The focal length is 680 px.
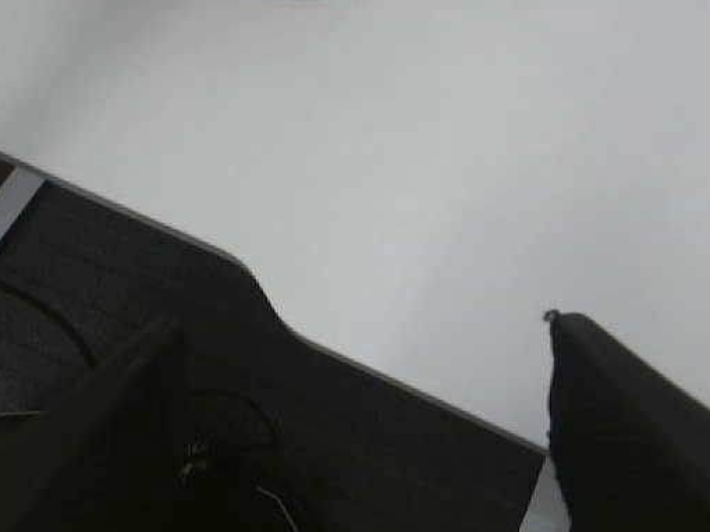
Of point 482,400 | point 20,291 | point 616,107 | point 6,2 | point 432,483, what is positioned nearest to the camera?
point 482,400

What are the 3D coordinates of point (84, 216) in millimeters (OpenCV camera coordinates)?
(-463, -86, 1188)

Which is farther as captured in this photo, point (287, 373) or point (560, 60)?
point (287, 373)

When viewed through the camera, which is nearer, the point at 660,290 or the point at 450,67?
the point at 660,290

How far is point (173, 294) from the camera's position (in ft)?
3.703

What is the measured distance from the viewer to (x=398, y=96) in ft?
1.253

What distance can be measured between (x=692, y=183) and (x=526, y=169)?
0.084 meters

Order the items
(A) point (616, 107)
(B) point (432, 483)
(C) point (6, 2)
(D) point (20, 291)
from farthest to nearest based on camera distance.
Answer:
(D) point (20, 291) > (B) point (432, 483) > (C) point (6, 2) > (A) point (616, 107)

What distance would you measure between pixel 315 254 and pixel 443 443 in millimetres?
725

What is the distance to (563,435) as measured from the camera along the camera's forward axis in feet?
0.368

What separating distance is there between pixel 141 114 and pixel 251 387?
0.729 meters

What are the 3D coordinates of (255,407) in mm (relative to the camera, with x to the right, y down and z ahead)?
(-150, 213, 1056)

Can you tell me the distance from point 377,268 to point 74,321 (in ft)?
2.991

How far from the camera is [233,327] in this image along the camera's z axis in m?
1.100

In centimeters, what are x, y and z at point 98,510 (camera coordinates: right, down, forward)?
(-3.1, 3.0, 8.6)

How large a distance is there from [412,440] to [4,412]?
64.9cm

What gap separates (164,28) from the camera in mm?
409

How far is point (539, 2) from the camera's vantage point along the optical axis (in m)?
0.397

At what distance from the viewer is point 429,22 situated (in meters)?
0.398

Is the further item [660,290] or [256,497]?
[256,497]

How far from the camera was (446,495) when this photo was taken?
99.0 centimetres

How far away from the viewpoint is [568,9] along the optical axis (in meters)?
0.394

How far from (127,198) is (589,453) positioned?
1.052 ft
